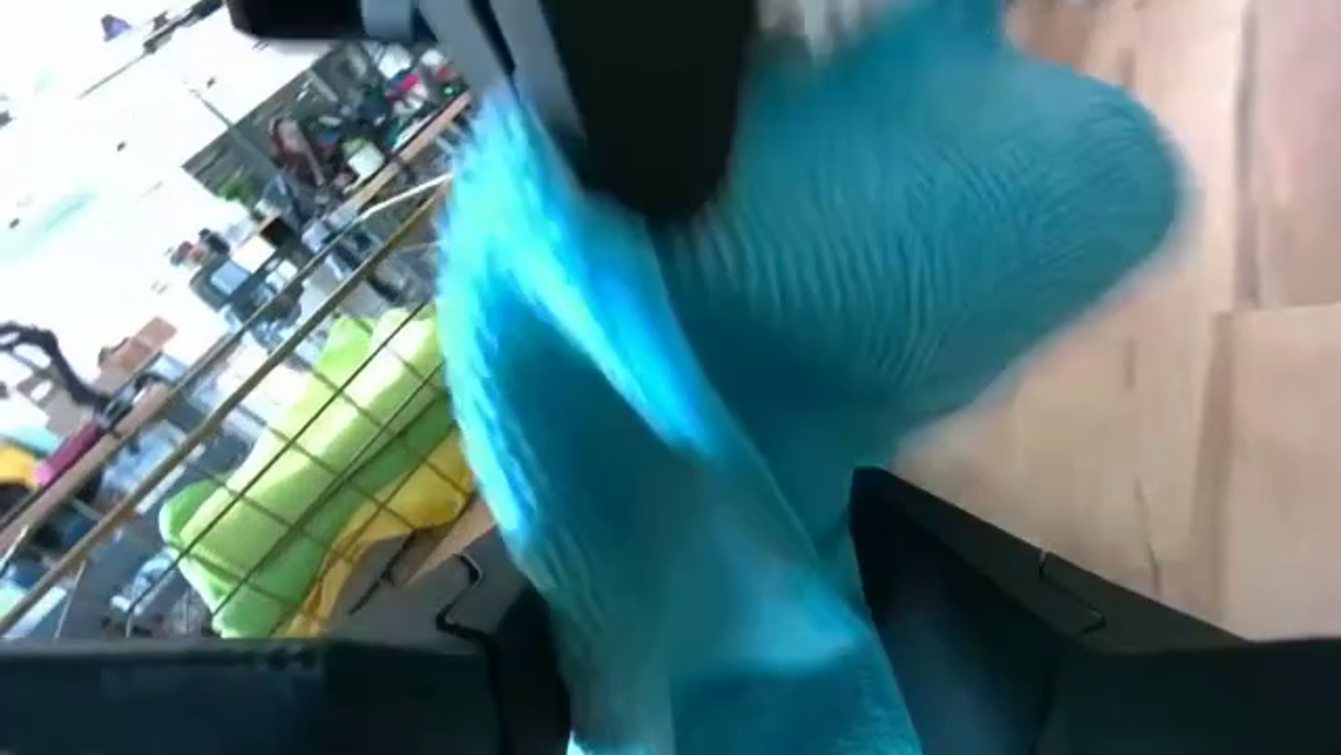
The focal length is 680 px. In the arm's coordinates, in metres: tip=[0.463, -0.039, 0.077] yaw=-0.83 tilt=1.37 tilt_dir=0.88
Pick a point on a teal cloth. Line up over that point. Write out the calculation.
Teal cloth: at (692, 504)
Where the gripper would land: (941, 738)
Gap right in the image ≈ 0.005 m (measured parallel to the ground, though from here the point appears left of the landing spot)
Gap up in the image ≈ -0.025 m (measured parallel to the ground, though from here the point appears above the landing spot)
Image right, in the arm's axes = (cos(yaw), sin(yaw)) = (cos(-0.83), sin(-0.83)) = (0.675, -0.738)
Image up, in the arm's axes = (-sin(yaw), cos(yaw)) = (0.738, 0.675)
Move = gap right × image right + gap up × image up = 0.005 × (0.675, -0.738) + (-0.025) × (0.738, 0.675) = (-0.015, -0.021) m
Target = tip + move = (0.463, -0.039) + (-0.015, -0.021) = (0.448, -0.060) m
Length of the move = √((-0.015)² + (-0.021)²) = 0.026 m
Lined up before moving (within 0.02 m)? 0.026 ≥ 0.02, so no
